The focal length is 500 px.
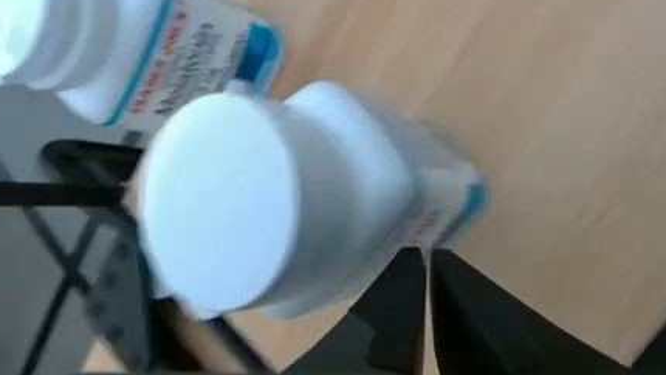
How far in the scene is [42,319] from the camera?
74.79 inches

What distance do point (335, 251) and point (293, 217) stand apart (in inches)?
0.56

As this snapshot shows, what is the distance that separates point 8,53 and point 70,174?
0.153 metres

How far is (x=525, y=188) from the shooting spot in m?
0.136

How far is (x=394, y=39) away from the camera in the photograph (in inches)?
6.41

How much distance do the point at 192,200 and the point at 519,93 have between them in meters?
0.095

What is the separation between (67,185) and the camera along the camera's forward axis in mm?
223

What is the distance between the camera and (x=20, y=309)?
1981 millimetres

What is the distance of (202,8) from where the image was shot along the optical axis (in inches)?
6.10

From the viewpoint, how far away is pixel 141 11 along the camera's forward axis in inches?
5.58

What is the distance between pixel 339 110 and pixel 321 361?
0.058 m

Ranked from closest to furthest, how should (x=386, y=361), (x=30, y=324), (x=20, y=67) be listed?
(x=386, y=361), (x=20, y=67), (x=30, y=324)

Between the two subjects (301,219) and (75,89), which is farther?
(75,89)

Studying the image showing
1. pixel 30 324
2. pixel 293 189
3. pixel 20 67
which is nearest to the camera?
pixel 293 189

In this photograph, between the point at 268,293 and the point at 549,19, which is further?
the point at 549,19

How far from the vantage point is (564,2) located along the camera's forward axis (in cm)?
13.4

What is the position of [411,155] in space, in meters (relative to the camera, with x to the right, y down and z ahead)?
(0.018, -0.007, 0.111)

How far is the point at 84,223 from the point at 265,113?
74.84 inches

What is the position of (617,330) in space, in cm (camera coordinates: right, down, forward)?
(7.3, 3.7, 12.2)

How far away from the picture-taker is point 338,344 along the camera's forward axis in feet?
0.214

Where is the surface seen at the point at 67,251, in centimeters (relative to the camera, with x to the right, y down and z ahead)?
(-92.5, 22.6, 183.3)

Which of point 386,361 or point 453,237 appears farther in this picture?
point 453,237

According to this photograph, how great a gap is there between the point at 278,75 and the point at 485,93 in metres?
0.080
